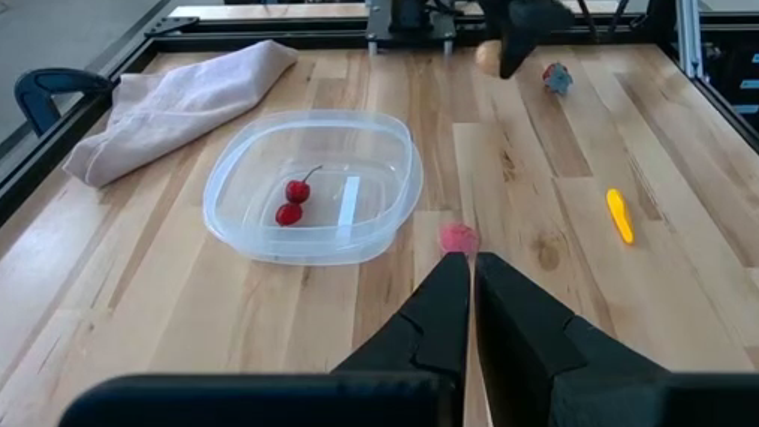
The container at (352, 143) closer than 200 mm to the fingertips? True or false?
False.
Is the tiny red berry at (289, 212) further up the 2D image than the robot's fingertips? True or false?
True.
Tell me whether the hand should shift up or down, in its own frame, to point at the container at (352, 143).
To aim directly at the container at (352, 143), the end effector must shift, in its own frame, down.
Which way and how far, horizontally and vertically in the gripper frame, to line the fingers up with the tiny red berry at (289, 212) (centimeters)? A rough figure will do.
The gripper should go 14 cm to the left and 10 cm down.
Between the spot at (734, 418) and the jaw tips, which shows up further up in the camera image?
In the camera image, the jaw tips appear further up.
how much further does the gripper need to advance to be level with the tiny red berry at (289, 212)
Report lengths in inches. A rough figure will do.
Roughly 12 in ahead of the tips.
